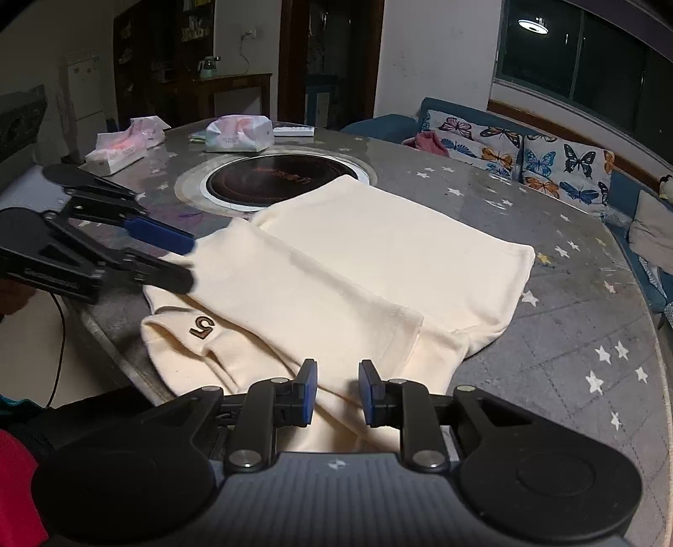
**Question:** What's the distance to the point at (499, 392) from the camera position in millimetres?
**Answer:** 188

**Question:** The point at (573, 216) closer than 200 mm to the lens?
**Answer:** No

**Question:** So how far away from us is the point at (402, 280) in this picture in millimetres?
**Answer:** 266

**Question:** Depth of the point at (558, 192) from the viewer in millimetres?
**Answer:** 1385

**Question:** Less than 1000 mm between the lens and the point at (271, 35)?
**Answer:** No

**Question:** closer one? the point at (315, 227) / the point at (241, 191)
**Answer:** point at (315, 227)

